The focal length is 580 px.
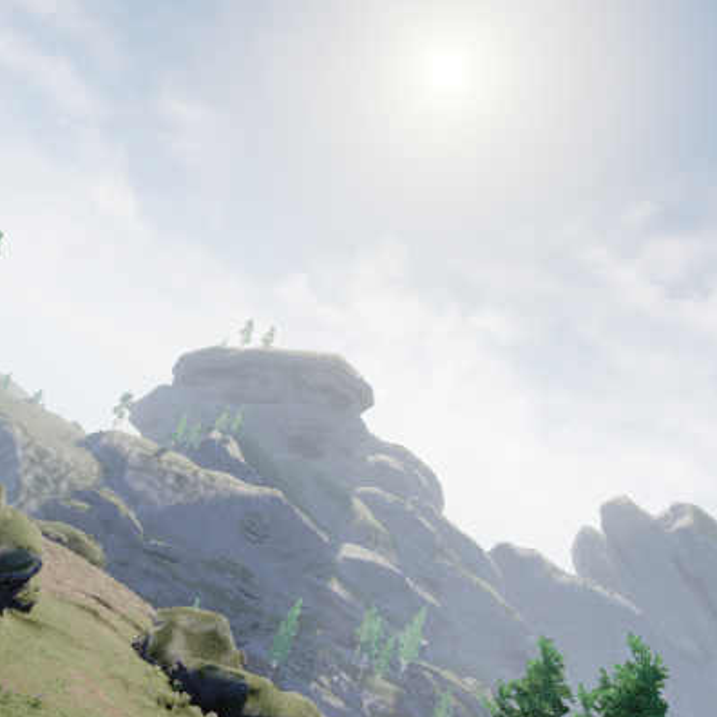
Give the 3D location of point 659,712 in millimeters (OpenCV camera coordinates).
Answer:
(11620, 13816, 26485)

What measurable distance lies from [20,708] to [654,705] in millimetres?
27811

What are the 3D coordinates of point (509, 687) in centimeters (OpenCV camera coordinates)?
(675, 1530, 3048)

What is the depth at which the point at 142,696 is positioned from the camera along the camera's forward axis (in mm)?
38095

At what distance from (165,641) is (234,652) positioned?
18.6 feet

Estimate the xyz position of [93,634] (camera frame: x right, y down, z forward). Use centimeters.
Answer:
(-2156, 2164, 4620)

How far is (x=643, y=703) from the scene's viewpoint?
1059 inches

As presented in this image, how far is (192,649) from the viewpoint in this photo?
156 feet

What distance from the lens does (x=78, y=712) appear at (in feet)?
99.7

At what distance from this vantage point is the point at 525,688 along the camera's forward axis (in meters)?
30.1

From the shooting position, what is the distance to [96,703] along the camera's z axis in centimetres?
3304

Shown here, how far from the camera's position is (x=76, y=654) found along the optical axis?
4003 centimetres

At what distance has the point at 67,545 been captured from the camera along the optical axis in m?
75.3

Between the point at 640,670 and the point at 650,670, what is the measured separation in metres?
0.76

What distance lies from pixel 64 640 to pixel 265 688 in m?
15.3

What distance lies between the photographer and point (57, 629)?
144 feet
